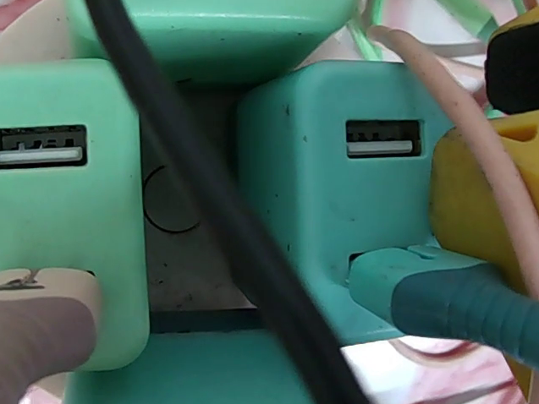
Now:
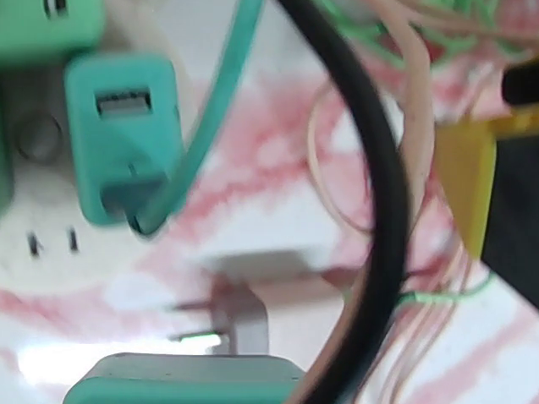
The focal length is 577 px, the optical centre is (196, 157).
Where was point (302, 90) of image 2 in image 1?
hidden
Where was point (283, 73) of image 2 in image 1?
hidden
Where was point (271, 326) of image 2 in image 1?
out of view
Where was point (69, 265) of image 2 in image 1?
out of view
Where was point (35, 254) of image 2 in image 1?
out of view
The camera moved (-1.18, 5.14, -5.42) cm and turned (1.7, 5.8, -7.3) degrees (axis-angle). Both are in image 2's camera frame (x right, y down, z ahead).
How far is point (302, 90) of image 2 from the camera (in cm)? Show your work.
Match in image 1: hidden, so can't triangulate
Estimated depth ≈ 21.7 cm
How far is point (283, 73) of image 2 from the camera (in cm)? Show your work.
Match in image 1: hidden, so can't triangulate
Estimated depth ≈ 21.5 cm
